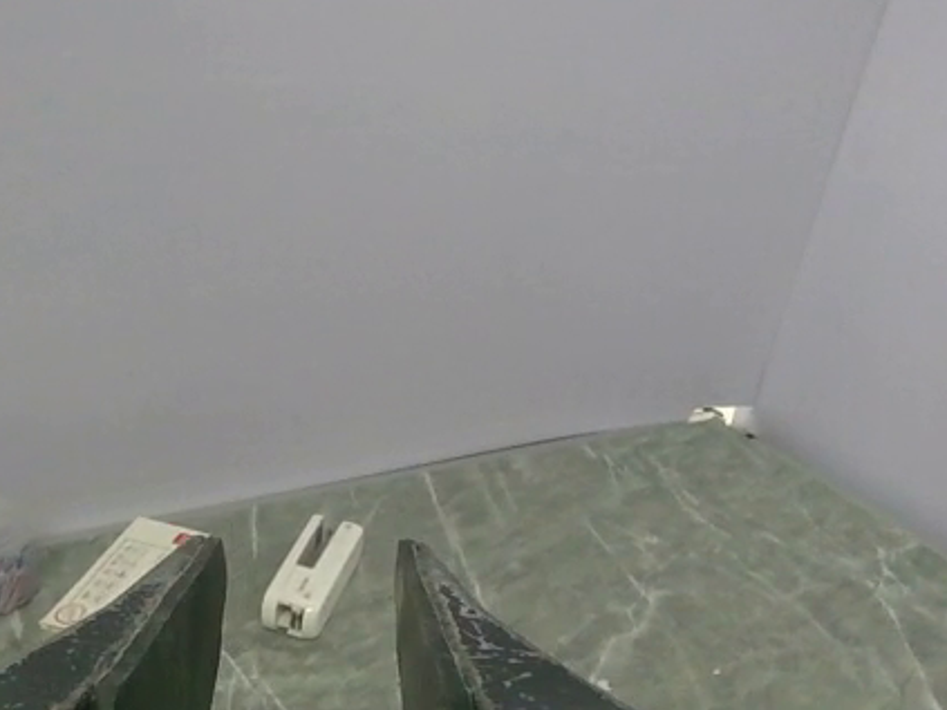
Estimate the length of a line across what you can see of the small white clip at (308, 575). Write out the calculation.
Real span ≈ 4.2 cm
Edges: (284, 562), (339, 591)
Span in pixels = √((339 − 284)² + (591 − 562)²) = 62 px
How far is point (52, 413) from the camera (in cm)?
60.3
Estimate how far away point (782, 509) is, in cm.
71.5
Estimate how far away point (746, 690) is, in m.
0.53
